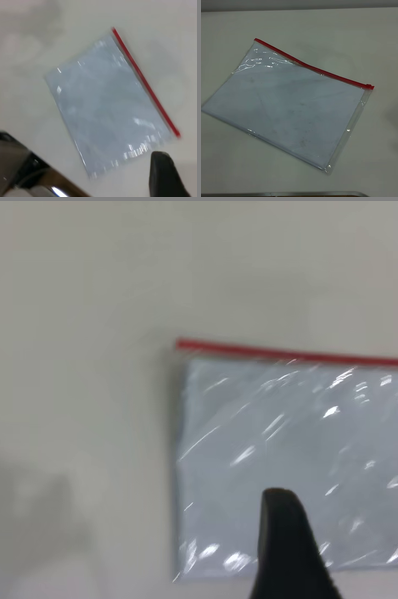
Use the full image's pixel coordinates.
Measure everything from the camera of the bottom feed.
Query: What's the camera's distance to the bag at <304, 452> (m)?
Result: 0.507
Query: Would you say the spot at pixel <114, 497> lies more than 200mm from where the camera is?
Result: Yes.
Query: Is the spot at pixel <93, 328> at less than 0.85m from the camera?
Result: Yes.
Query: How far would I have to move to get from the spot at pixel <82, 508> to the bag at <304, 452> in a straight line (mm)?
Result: 216
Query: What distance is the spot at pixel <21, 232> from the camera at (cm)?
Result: 47.4
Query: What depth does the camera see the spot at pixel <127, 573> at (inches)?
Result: 18.7
